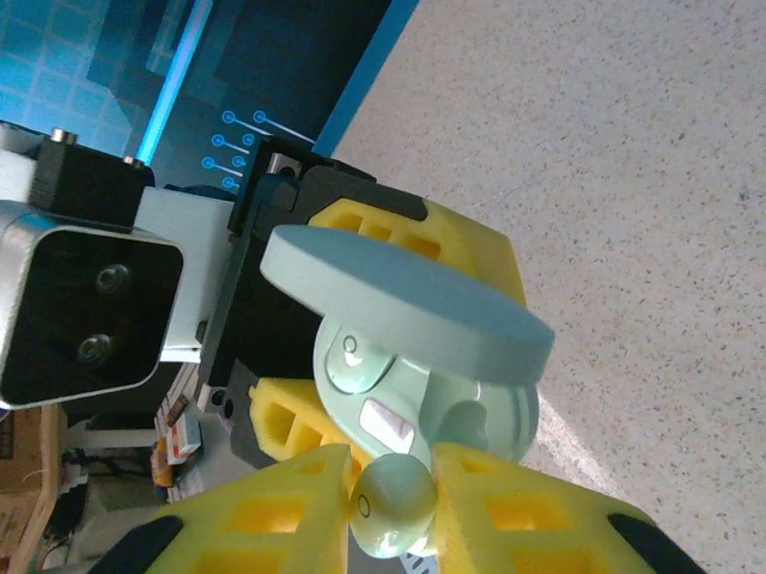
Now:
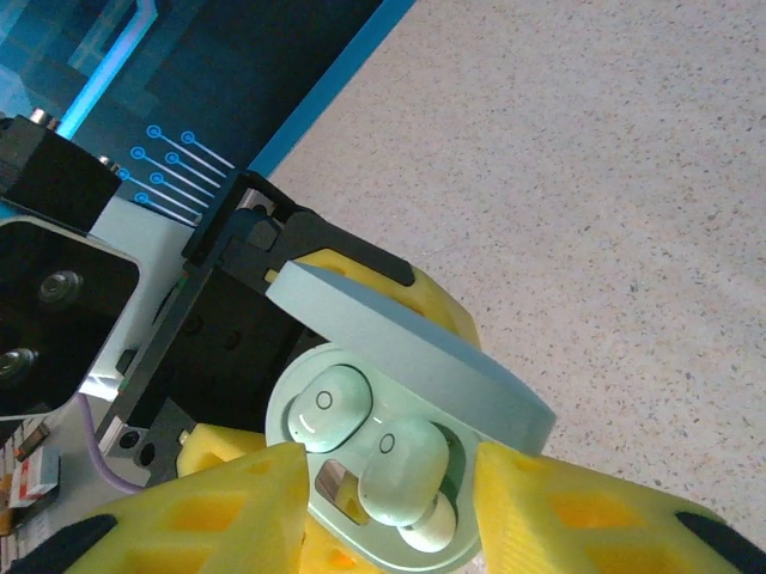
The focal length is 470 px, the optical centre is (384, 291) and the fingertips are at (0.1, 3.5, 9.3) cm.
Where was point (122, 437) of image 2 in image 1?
[213, 396]
